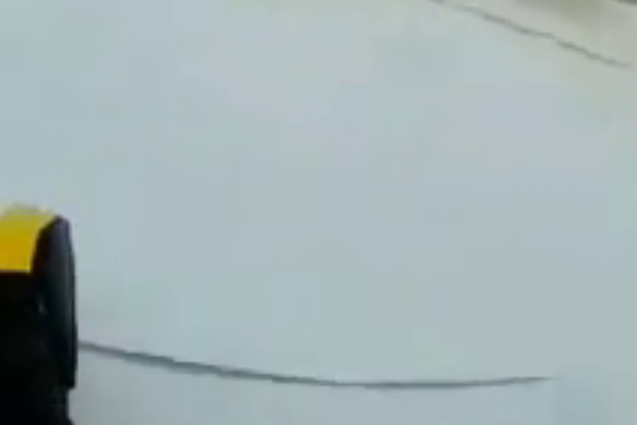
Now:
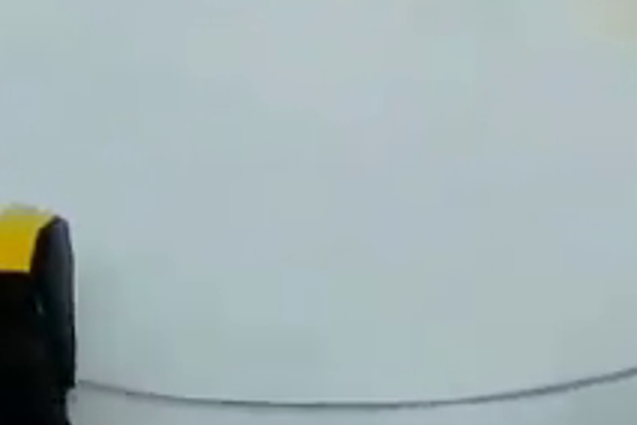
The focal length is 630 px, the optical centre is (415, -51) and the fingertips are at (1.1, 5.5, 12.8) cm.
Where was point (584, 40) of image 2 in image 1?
[516, 88]
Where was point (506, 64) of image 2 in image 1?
[440, 103]
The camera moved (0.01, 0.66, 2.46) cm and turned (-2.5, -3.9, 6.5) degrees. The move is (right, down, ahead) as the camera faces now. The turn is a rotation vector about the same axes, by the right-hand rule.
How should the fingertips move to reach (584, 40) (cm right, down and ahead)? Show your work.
Match in image 1: (516, 88)
Lens distortion: too large to triangulate
Estimated depth ≈ 28.0 cm
Right of the camera ≈ 7.8 cm
Down from the camera ≈ 4.2 cm
From the fingertips = (right, down, depth) - fingertips = (7.8, 4.2, 28.0) - (1.1, 5.5, 12.8) = (6.7, -1.3, 15.2) cm
Between the fingers? no
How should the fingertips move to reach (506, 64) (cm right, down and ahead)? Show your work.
Match in image 1: (440, 103)
Lens distortion: small
Without the rotation = (440, 103) rotated by (2.5, 3.9, -6.5) degrees = (498, 69)
Shift in x = 498 - 506 = -8 px, too small to triangulate
Estimated depth ≈ 24.5 cm
Right of the camera = (x - centre x) * depth / focal length = (506 - 415) * 24.5 / 630 = 3.5 cm
Down from the camera = (y - centre y) * depth / focal length = (64 - (-51)) * 24.5 / 630 = 4.5 cm
From the fingertips = (right, down, depth) - fingertips = (3.5, 4.5, 24.5) - (1.1, 5.5, 12.8) = (2.4, -1.0, 11.7) cm
Between the fingers? no
